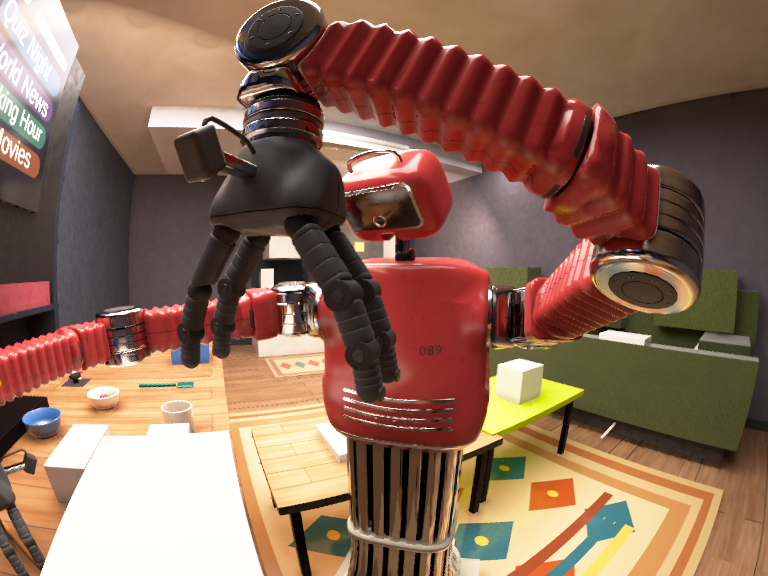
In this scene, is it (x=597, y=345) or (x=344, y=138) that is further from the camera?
(x=344, y=138)

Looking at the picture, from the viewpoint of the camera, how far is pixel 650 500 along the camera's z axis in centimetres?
105.8

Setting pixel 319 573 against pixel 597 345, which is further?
pixel 597 345

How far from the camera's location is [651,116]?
2.02 metres

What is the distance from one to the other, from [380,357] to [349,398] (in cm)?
41.8

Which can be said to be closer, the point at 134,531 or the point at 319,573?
the point at 134,531

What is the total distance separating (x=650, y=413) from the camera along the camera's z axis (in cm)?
152.2

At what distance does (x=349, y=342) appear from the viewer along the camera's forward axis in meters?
0.18

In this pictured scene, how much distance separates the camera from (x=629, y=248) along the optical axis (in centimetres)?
18.1

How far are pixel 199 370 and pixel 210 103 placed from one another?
2499 mm

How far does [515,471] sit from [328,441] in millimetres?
1160

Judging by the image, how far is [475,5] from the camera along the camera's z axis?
1359 mm

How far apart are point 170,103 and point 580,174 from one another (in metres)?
3.33

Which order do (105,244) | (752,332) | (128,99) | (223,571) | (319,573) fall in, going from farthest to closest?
(105,244)
(128,99)
(752,332)
(319,573)
(223,571)

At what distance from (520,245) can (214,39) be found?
3573 mm

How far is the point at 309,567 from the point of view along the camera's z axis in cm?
89.9

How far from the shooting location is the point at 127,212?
3.77 metres

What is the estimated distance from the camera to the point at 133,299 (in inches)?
159.13

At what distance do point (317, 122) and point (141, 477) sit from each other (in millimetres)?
439

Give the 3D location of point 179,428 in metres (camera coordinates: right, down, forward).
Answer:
(-0.411, 0.283, 0.538)

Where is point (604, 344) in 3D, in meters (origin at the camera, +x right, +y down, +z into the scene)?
(1.491, 0.382, 1.879)

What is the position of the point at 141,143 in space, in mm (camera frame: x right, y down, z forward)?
(-2862, -1705, 2920)

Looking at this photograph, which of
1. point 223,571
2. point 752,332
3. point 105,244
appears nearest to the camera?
point 223,571
